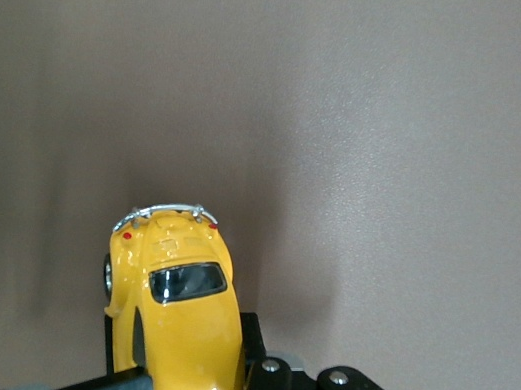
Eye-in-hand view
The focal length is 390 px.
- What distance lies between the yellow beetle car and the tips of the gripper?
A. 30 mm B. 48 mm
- B
